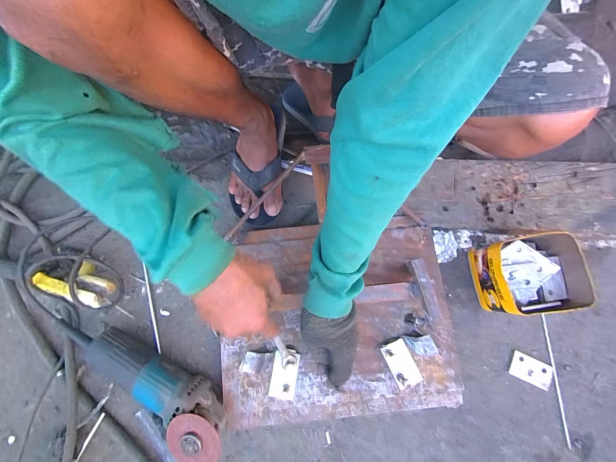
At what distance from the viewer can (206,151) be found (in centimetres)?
62.0

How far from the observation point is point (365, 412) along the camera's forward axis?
0.422 meters

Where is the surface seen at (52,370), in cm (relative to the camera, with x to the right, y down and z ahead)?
(-43.0, 23.5, 45.1)

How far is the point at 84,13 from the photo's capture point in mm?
145

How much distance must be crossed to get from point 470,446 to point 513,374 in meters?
0.136

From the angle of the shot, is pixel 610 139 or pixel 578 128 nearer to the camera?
pixel 578 128

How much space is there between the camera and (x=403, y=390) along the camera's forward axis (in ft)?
1.388

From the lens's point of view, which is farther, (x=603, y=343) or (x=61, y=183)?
(x=603, y=343)

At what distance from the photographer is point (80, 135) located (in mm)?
238

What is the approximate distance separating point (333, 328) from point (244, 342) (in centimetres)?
17.7

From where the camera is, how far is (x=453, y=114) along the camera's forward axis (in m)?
0.214

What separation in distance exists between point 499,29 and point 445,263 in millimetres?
384

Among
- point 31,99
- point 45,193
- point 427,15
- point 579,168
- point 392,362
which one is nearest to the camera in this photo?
point 427,15

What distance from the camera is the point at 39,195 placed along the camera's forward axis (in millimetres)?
548

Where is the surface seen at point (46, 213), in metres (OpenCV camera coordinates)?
(-0.521, -0.035, 0.534)

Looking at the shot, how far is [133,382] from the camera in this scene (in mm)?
401

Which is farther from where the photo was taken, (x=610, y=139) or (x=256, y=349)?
(x=610, y=139)

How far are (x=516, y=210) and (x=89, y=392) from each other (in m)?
0.801

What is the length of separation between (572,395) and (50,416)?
87.0cm

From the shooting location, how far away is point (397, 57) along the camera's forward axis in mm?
178

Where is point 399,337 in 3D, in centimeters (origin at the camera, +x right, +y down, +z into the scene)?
(14.8, 17.2, 43.5)

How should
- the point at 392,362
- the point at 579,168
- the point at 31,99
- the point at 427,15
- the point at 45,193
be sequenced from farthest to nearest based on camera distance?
the point at 45,193 → the point at 579,168 → the point at 392,362 → the point at 31,99 → the point at 427,15

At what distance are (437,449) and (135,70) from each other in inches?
24.56
